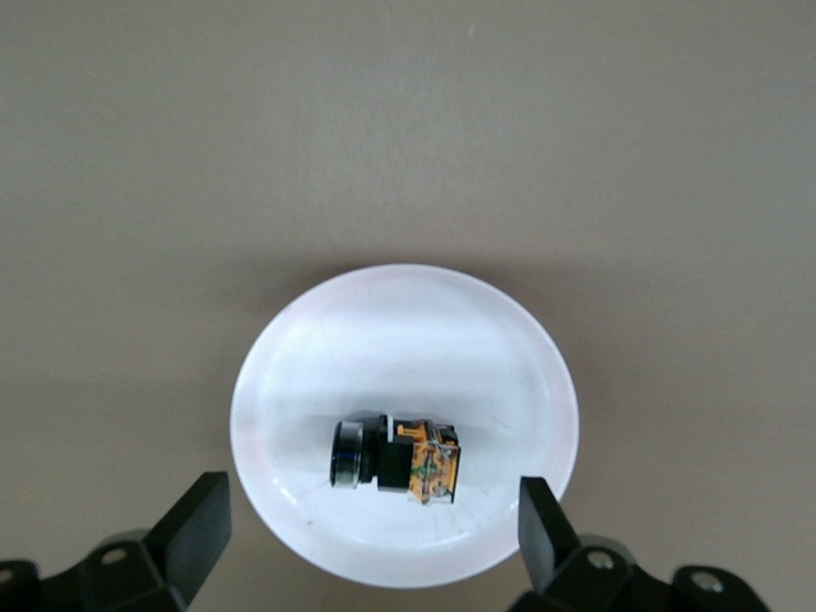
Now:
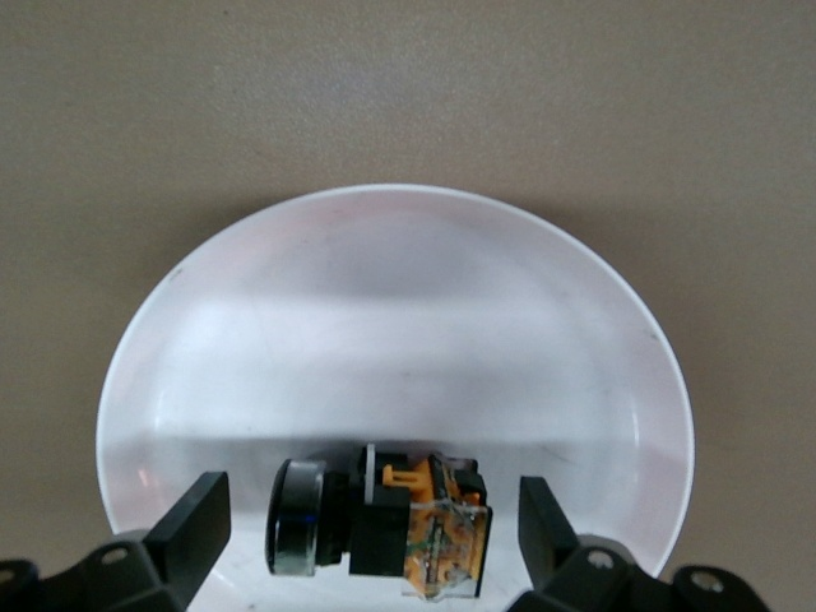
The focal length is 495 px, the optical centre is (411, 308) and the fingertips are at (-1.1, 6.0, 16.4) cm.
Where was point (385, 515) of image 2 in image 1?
[399, 450]
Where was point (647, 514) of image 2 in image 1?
[553, 456]
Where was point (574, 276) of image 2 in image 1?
[508, 315]
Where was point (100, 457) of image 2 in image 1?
[232, 418]
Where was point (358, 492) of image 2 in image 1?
[384, 436]
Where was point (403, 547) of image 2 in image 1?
[409, 470]
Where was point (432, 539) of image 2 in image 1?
[426, 466]
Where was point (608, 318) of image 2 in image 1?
[530, 340]
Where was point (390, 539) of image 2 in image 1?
[402, 466]
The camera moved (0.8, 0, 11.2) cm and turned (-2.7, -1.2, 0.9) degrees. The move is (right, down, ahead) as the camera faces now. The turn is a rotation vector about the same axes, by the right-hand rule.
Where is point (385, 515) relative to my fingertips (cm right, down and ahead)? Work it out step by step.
Match in image 1: (399, 450)
Lens distortion: small
Corrected for the turn = (399, 450) rotated by (2.7, 1.2, -0.9) degrees = (411, 425)
Shift in y = 425 − 515 = -90 px
Pixels from centre = 425 − 308 = 117 px
Depth = (focal length × move down − pixels from centre × move ahead) / shift = (495 × 0 − 117 × 11.2) / (-90) = (0 − 1310.4) / (-90) = -1310.4 / (-90) = 14.6 cm
Right of the camera = (x − centre x) × depth / focal length = (385 − 411) × 14.6 / 495 = -0.8 cm
Down from the camera = (y − centre y) × depth / focal length = (515 − 308) × 14.6 / 495 = 6.1 cm
From the fingertips = (right, down, depth) − fingertips = (-0.8, 6.1, 14.6) − (-1.1, 6.0, 16.4) = (0.3, 0.1, -1.8) cm
Would the fingertips close on that exact spot? yes
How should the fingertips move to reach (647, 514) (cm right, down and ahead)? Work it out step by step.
Match in image 1: (553, 456)
Lens distortion: small
Corrected for the turn = (553, 456) rotated by (2.7, 1.2, -0.9) degrees = (565, 429)
Shift in y = 429 − 514 = -85 px
Pixels from centre = 429 − 308 = 121 px
Depth = (focal length × move down − pixels from centre × move ahead) / shift = (495 × 0 − 121 × 11.2) / (-85) = (0 − 1355.2) / (-85) = -1355.2 / (-85) = 15.9 cm
Right of the camera ≈ 7.7 cm
Down from the camera ≈ 6.8 cm
From the fingertips = (right, down, depth) − fingertips = (7.7, 6.8, 15.9) − (-1.1, 6.0, 16.4) = (8.8, 0.8, -0.5) cm
Would the fingertips close on that exact spot? no
